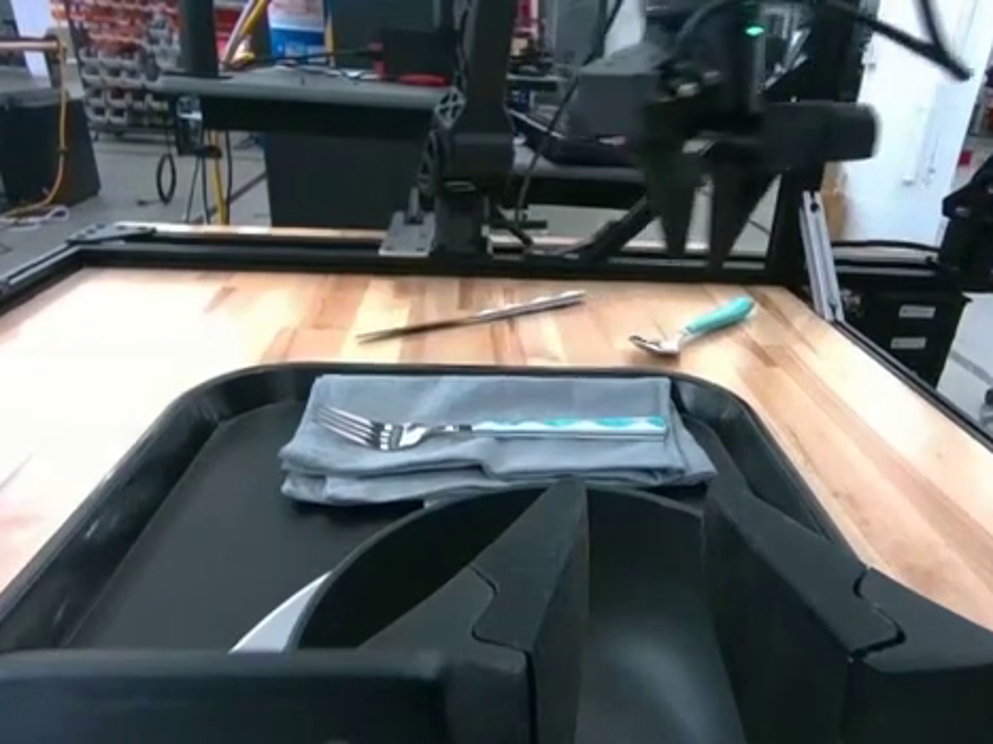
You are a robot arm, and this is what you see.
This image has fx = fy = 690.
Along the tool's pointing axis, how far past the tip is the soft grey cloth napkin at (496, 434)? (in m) 0.273 m.
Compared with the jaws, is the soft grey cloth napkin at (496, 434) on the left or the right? Left.
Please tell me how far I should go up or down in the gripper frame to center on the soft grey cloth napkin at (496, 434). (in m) 0.107 m down.
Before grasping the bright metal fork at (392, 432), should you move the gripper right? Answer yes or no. No.
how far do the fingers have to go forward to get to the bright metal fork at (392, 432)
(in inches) 10.9 in.
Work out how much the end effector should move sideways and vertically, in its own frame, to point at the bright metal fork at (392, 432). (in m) 0.125 m left, 0.108 m down.
